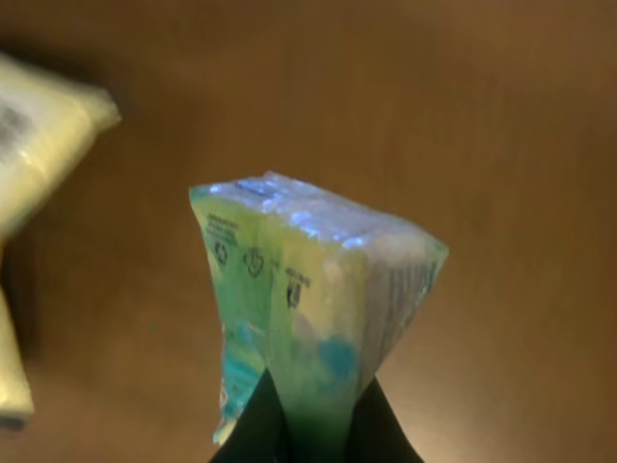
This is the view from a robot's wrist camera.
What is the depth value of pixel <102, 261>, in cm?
Roughly 28.0 cm.
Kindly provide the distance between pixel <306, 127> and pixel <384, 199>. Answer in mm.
Estimated: 76 mm.
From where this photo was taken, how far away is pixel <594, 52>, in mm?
Looks like 315 mm.
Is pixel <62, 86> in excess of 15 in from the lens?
no
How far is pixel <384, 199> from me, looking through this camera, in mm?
300 mm or so.
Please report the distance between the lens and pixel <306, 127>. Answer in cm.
Somewhere near 29.2 cm.
